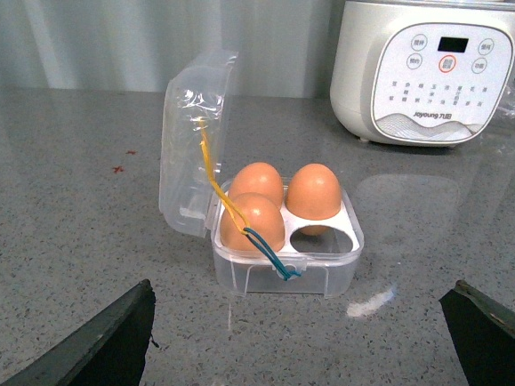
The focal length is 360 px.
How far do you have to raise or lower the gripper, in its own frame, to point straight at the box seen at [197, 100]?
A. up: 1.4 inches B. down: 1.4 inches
A

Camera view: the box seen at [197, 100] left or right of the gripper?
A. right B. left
B

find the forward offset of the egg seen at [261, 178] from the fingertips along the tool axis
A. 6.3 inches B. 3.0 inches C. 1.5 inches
A

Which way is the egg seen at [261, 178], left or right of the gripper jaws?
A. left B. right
A

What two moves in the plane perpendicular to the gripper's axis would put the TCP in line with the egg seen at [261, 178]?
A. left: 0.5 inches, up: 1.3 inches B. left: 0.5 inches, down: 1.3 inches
B

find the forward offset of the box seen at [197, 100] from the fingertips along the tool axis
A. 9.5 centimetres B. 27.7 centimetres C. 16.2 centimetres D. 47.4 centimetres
A

